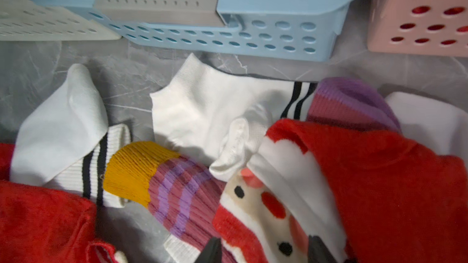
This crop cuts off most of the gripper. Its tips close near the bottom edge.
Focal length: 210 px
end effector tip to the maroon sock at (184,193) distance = 7.8 centimeters
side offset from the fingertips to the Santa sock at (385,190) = 6.3 centimeters to the right
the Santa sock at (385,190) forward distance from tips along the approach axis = 1.9 centimeters
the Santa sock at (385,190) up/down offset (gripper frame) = 1.6 centimeters up
